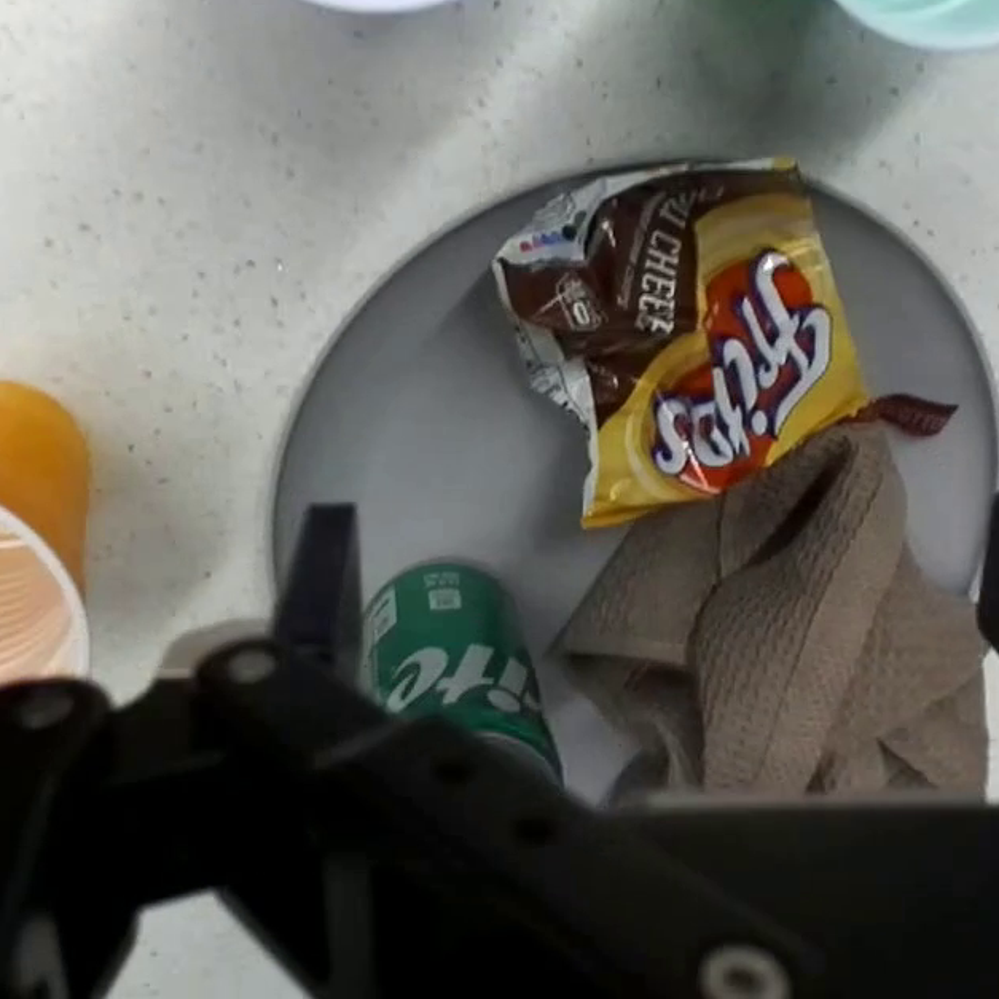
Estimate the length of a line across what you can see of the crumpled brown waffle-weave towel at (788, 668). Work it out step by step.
Real span ≈ 12.9 cm
Edge pixels: (635, 742), (950, 591)
Apparent span = √((950 − 635)² + (742 − 591)²) = 349 px
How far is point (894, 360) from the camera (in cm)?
40.8
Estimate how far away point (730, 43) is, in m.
0.369
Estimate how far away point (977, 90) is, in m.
0.386
